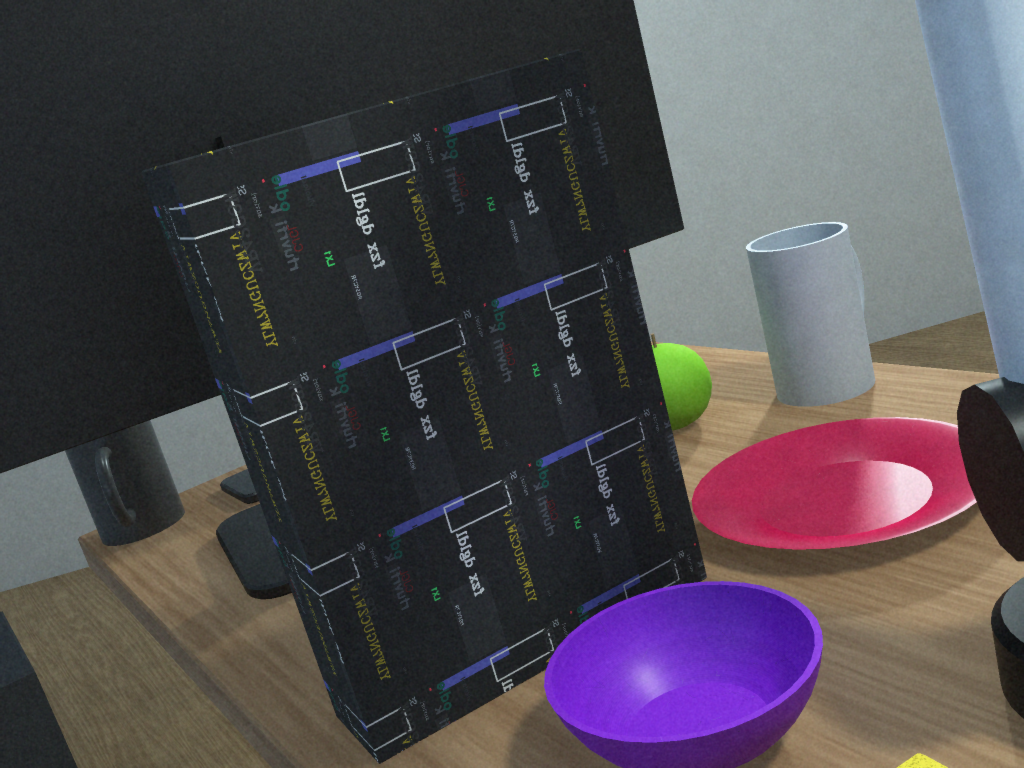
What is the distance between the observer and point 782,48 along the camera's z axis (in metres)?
2.98

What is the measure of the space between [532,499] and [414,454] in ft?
0.21

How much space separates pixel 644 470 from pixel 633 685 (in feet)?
0.36

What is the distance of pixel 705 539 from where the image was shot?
60.3cm

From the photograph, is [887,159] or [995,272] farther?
[887,159]

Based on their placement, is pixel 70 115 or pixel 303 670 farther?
pixel 70 115

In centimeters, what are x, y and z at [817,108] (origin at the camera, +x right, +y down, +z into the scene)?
(86.0, -77.5, 303.4)

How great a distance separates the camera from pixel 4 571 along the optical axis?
3.17 meters

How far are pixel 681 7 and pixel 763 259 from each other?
240.8 centimetres

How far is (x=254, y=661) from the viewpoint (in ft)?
1.99

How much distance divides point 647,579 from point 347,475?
0.566 feet

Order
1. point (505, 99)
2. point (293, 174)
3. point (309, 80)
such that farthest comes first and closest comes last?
1. point (309, 80)
2. point (505, 99)
3. point (293, 174)

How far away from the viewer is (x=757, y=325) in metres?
3.18

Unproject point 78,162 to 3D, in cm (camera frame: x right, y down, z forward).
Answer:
(-26.9, -13.7, 66.8)

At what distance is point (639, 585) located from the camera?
21.22 inches

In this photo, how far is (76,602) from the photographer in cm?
293.5

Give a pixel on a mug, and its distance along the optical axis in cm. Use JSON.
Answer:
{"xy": [127, 485], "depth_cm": 84.9}

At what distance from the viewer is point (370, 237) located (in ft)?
1.47
